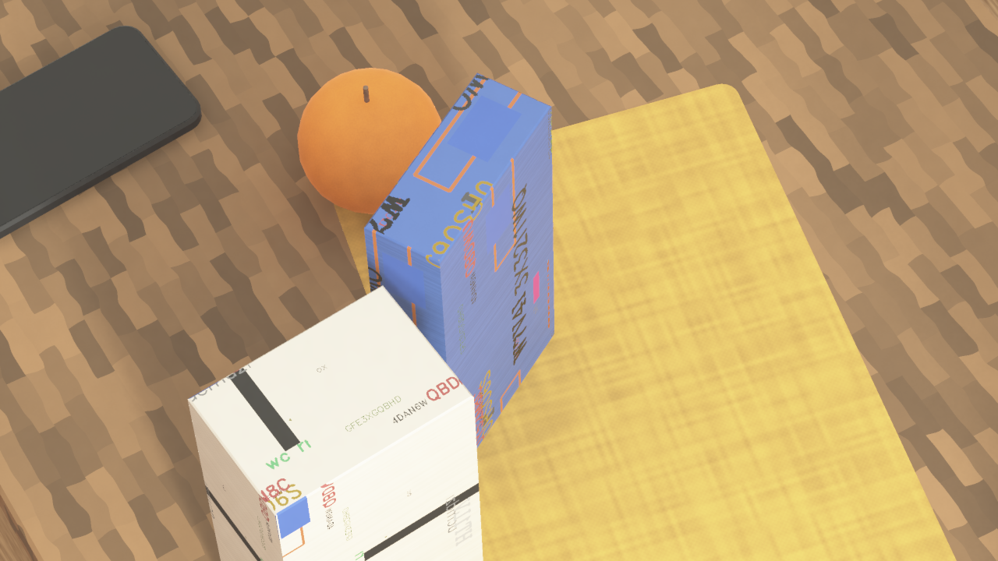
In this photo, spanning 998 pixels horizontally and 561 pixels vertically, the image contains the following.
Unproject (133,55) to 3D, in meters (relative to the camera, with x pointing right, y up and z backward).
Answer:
(-0.180, 0.111, -1.526)

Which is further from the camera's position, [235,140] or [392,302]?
[235,140]

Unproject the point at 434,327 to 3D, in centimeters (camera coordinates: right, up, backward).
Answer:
(-2.7, -2.0, -129.4)

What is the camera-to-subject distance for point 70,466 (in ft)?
4.618

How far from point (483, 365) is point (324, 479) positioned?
6.76 inches

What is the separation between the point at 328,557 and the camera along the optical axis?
1249mm

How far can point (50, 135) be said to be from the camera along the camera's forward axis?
4.923 ft

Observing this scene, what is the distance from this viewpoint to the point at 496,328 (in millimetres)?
1355

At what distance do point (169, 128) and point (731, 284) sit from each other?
0.284m

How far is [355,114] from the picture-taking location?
1435 mm

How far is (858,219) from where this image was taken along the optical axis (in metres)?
1.473

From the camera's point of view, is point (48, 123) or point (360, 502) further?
point (48, 123)

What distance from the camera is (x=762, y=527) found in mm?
1382

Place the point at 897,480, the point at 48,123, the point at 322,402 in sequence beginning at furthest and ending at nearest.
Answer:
the point at 48,123 > the point at 897,480 > the point at 322,402

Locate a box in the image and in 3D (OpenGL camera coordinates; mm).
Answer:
(475, 241), at (-10, 16, -1279)

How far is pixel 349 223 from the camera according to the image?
1478mm

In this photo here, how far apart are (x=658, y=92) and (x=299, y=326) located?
21.7 cm

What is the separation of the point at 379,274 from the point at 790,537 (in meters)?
0.235
